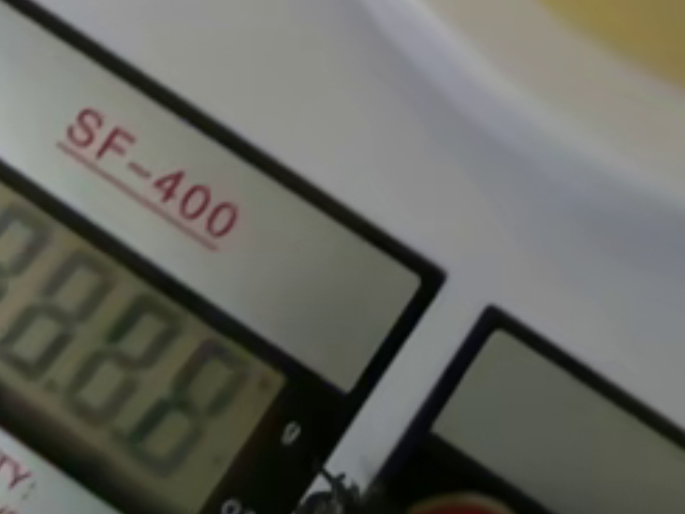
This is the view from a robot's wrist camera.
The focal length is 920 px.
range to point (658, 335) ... 0.100 m
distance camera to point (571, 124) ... 0.091 m
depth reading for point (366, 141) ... 0.103 m
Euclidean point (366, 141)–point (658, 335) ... 0.039 m
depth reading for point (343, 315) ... 0.102 m
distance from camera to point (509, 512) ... 0.099 m
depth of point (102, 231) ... 0.104 m
